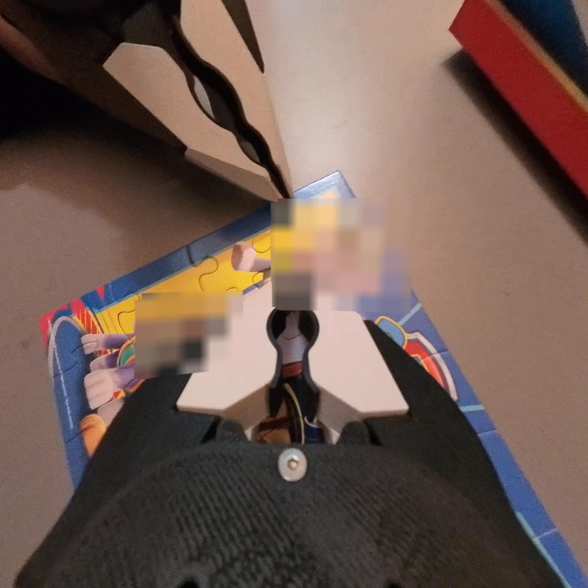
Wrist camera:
Query: What depth would a depth sensor at the camera report for the spot at pixel (31, 109)? No need to be exact.
Result: about 22 centimeters
Query: What is the distance between the camera and the spot at pixel (97, 207)? No need to be exact.
Result: about 19 centimeters
Query: From the camera, how far is the spot at pixel (283, 172)? No need to be exact.
Result: about 15 centimeters
